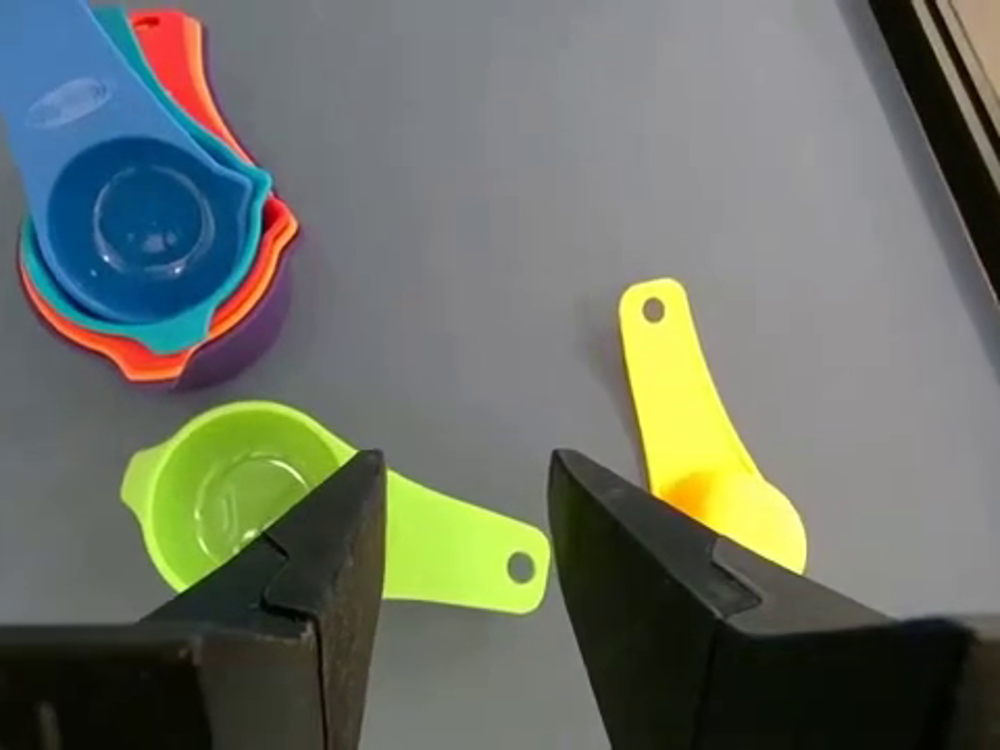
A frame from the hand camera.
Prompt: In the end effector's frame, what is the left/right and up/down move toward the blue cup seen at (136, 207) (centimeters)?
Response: In the tool frame, pointing the fingers straight at the blue cup seen at (136, 207) calls for a shift of 10 centimeters to the left and 3 centimeters up.

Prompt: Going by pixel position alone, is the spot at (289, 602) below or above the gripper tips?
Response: In the picture, the spot at (289, 602) is below the gripper tips.

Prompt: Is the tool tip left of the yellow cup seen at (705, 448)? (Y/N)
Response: Y.

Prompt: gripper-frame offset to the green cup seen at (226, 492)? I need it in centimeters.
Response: The gripper should go 8 centimeters to the left, 7 centimeters down and 11 centimeters forward.

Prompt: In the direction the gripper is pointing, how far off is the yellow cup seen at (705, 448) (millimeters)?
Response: That'd be 138 millimeters.

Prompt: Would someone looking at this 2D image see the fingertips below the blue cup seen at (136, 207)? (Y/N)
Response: Y.

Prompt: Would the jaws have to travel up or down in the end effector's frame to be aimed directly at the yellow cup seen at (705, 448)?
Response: Go down.

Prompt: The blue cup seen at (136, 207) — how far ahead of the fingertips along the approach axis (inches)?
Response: That'd be 4 inches.

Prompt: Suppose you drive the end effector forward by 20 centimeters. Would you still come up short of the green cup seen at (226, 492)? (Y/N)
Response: N.

